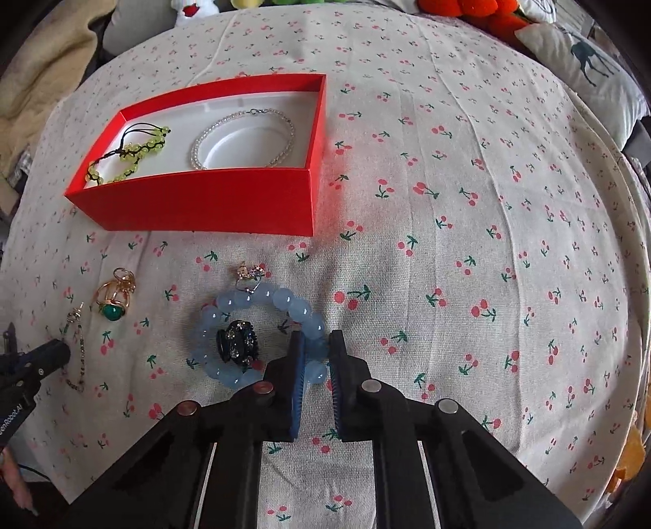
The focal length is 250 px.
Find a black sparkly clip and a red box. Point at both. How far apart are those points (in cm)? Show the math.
Black sparkly clip: pixel (238, 342), depth: about 11.9 cm
Red box: pixel (203, 203), depth: about 11.6 cm
Gap in the image plane: about 7.3 cm
Depth gap = 11.9 - 11.6 = 0.3 cm
Straight-line distance = sqrt(gap in the image plane^2 + depth gap^2) = sqrt(7.3^2 + 0.3^2) = 7.3 cm
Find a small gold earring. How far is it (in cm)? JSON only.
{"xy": [242, 274], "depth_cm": 13.7}
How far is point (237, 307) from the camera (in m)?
0.129
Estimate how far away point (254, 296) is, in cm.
13.0
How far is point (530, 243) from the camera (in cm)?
13.3
